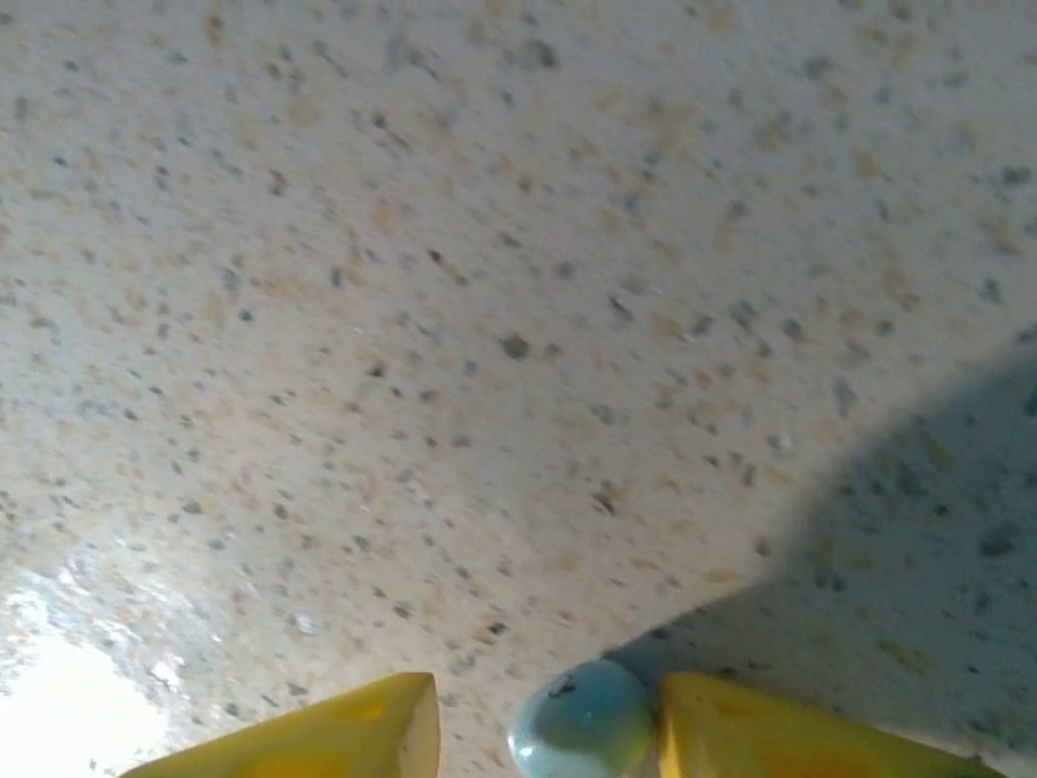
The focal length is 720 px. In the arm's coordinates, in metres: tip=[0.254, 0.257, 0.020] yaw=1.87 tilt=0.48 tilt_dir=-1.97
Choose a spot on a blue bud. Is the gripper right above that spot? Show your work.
Blue bud: at (578, 726)
Spot straight below the gripper: (547, 709)
Gap right in the picture ≈ 0.004 m
Gap up in the picture ≈ -0.001 m
Picture right, in the arm's axes = (cos(yaw), sin(yaw)) = (cos(1.87), sin(1.87)) = (-0.295, 0.956)
Picture up, in the arm's axes = (-sin(yaw), cos(yaw)) = (-0.956, -0.295)
Move = gap right × picture right + gap up × picture up = 0.004 × (-0.295, 0.956) + (-0.001) × (-0.956, -0.295) = (0.000, 0.004) m
New position = tip + move = (0.254, 0.257) + (0.000, 0.004) = (0.254, 0.261) m
Length of the move = √(0.000² + 0.004²) = 0.004 m
Lined up (within 0.02 m)? 0.004 < 0.02, so yes
